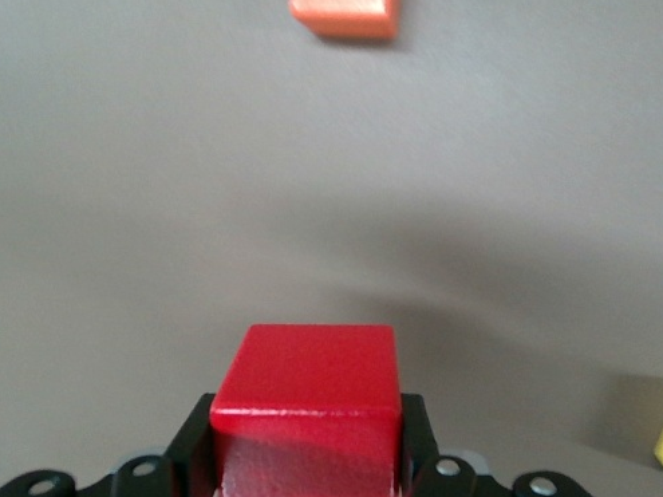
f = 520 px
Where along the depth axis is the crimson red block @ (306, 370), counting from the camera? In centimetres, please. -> Close to 14.9 cm.
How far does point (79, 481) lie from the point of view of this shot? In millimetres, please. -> It's 404 mm away.
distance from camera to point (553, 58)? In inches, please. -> Approximately 10.8 in.
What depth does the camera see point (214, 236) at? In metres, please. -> About 0.338 m from the camera.
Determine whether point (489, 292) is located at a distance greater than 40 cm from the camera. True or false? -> false
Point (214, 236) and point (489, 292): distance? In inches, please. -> Around 6.9 in, point to point.
